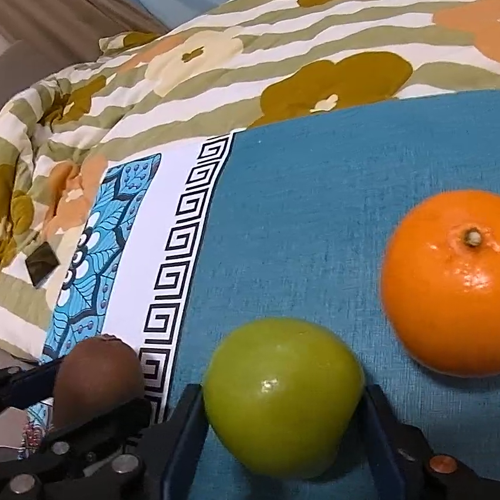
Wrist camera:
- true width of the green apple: 1.8 inches
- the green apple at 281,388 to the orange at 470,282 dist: 2.3 inches
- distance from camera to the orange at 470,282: 3.3 inches
